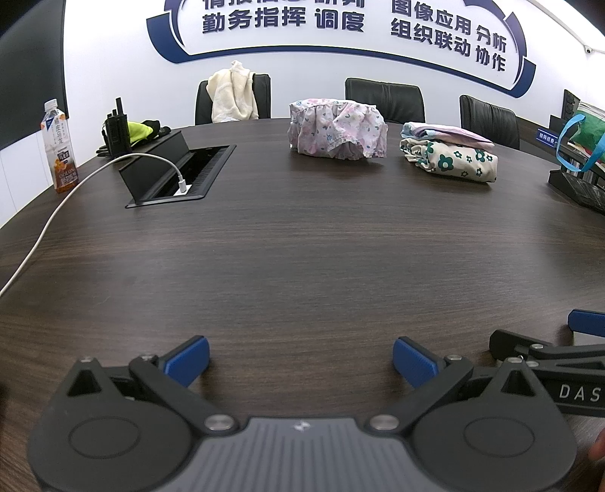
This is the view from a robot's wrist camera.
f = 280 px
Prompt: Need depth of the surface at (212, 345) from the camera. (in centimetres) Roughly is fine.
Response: It's 16 cm away.

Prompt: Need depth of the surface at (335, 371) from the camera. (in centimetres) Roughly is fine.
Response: It's 15 cm away.

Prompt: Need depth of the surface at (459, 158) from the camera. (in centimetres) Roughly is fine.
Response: It's 40 cm away.

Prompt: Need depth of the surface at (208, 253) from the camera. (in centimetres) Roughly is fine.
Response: It's 24 cm away.

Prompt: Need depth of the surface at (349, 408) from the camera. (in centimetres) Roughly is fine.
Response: It's 13 cm away.

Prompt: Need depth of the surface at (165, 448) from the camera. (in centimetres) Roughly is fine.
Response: It's 5 cm away.

